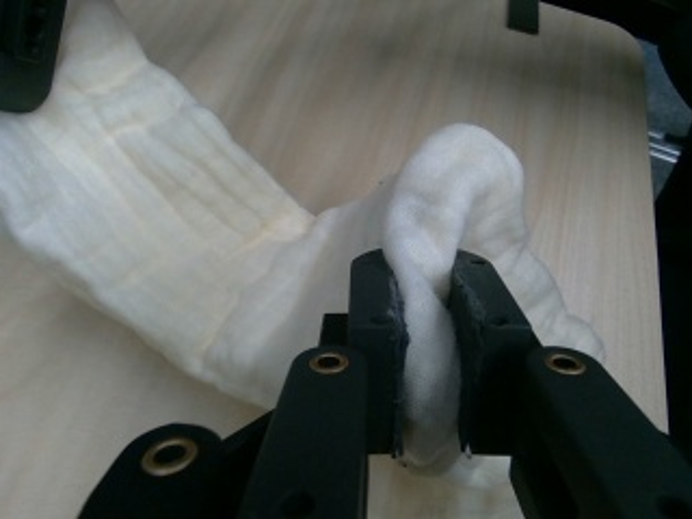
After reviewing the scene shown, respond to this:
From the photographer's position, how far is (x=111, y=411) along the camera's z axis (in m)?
0.167

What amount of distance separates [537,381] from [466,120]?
0.211 m

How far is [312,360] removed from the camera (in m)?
0.073

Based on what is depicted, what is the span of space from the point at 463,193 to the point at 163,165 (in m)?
0.082

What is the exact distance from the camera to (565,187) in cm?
23.6

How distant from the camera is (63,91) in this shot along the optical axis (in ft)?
0.422

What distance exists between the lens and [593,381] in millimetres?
65

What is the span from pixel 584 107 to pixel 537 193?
80 millimetres

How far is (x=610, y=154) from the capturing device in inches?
9.88

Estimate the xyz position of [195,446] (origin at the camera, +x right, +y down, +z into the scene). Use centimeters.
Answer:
(-1.9, 2.3, 6.0)

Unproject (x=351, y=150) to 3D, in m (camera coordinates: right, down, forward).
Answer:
(0.003, -0.054, 0.233)

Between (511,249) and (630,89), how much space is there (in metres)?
0.230

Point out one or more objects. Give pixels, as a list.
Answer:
- cloth [135,249]

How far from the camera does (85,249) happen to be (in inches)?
4.53

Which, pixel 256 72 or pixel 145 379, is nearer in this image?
pixel 145 379

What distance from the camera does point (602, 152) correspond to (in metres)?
0.251

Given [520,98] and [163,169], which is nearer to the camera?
[163,169]

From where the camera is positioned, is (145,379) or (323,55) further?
(323,55)
